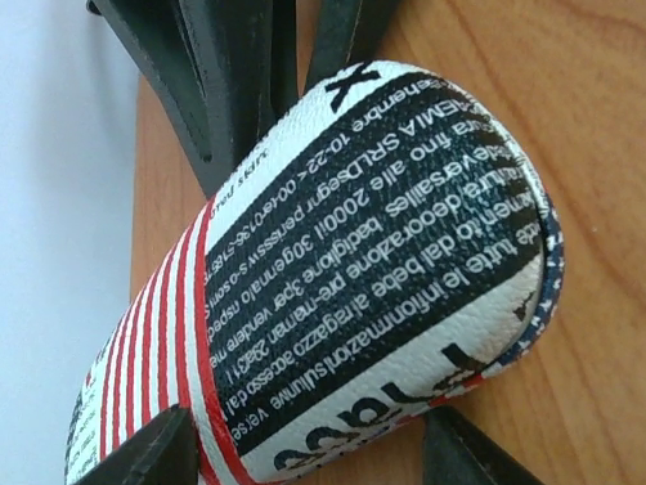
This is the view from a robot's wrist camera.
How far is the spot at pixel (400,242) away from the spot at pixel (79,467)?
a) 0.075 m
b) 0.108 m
b
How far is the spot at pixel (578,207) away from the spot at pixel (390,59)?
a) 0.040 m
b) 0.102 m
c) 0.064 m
c
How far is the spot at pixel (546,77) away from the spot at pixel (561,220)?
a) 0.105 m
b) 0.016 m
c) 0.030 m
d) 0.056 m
c
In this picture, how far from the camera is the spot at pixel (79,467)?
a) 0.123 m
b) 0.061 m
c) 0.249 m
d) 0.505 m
a
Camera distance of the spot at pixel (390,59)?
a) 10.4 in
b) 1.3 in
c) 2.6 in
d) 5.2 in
d
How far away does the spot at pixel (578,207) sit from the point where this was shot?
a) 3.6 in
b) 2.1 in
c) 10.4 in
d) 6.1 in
a
